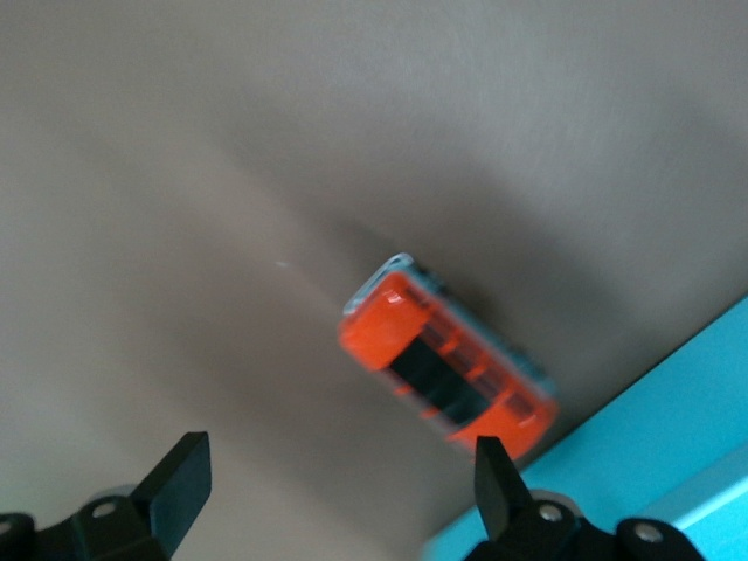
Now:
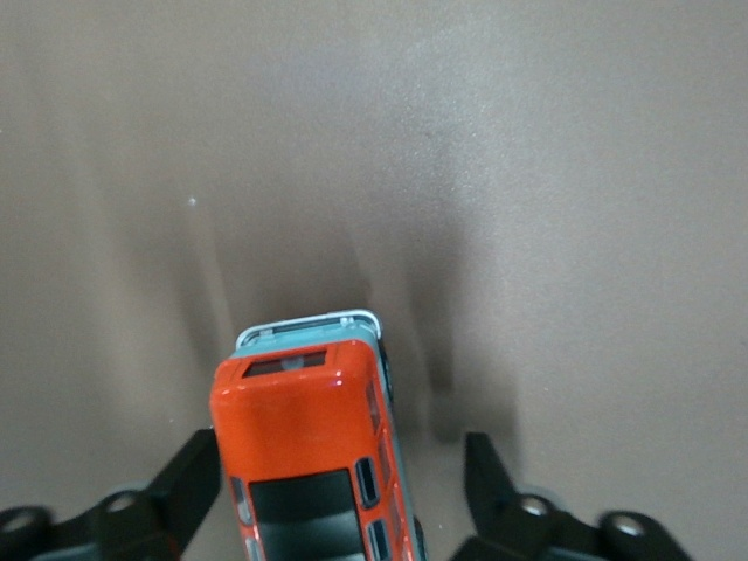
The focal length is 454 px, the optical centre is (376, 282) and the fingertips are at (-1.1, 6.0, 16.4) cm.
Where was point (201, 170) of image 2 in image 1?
[274, 245]
